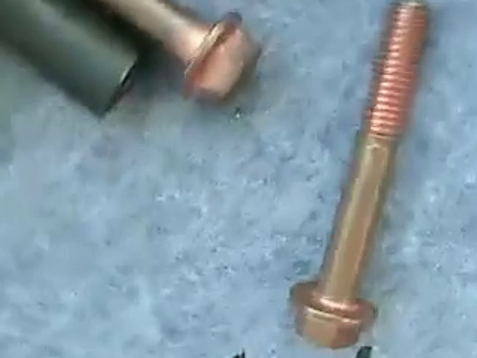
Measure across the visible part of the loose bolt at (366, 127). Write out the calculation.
Actual size ≈ 7.4 cm
Endpoints: (323, 345), (392, 3)
Apparent size = sqrt((392 - 323)^2 + (345 - 3)^2) = 349 px
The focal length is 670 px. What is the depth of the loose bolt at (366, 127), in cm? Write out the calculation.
Depth = focal length * actual size / apparent size = 670 * 7.4 / 349 = 14.2 cm
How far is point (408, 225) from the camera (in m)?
0.153
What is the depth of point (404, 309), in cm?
16.0
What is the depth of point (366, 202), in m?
0.145
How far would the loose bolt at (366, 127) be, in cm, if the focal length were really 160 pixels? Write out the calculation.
Depth = focal length * actual size / apparent size = 160 * 7.4 / 349 = 3.4 cm
